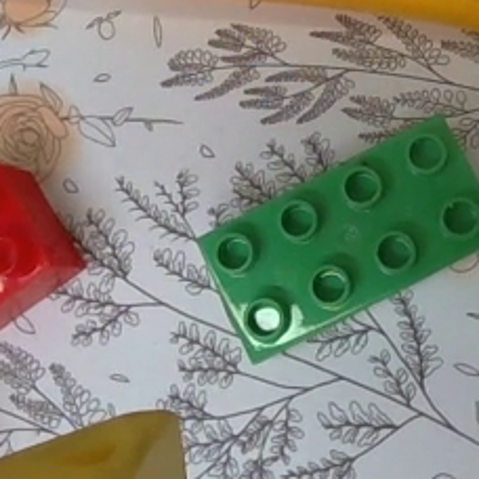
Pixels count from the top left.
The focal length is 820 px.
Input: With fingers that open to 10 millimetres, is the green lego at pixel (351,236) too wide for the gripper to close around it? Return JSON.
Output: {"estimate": true}
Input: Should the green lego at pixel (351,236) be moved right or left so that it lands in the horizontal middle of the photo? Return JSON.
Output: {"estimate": "left"}
